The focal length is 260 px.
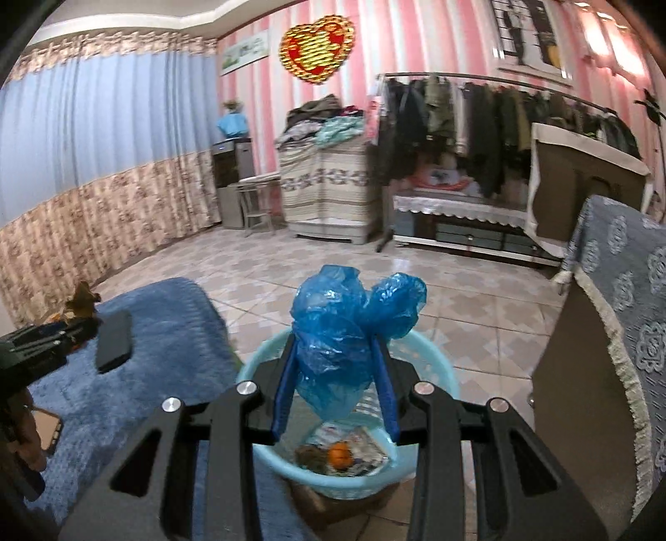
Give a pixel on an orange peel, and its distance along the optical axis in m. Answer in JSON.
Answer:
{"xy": [339, 454], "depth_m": 0.352}

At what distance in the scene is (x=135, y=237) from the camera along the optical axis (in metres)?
2.060

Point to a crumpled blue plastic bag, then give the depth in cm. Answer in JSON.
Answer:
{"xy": [346, 329], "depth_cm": 10.4}

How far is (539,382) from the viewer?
1.871 feet

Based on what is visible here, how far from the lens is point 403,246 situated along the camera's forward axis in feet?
6.483

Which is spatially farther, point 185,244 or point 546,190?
point 185,244

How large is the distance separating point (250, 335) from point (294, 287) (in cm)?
45.0

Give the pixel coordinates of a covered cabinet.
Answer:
(624, 316)

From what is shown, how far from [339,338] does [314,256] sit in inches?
71.05

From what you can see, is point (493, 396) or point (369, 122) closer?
point (493, 396)

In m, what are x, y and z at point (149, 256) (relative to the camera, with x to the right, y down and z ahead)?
(-1.967, -0.178, 2.210)

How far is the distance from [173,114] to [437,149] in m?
2.700

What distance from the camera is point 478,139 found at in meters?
1.254

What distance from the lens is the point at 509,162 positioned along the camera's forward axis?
1.299 m

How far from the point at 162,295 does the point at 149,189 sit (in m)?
2.437

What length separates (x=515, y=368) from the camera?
786 mm

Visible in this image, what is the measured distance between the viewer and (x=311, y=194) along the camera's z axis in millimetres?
2000

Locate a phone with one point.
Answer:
(52, 433)

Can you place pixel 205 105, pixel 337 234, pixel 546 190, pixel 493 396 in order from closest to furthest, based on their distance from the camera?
pixel 493 396 → pixel 546 190 → pixel 337 234 → pixel 205 105

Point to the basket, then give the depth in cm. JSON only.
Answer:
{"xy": [437, 375], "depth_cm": 28.3}

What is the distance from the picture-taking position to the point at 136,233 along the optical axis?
2.058 m

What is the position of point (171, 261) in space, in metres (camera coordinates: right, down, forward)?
(-1.510, -0.105, 2.035)
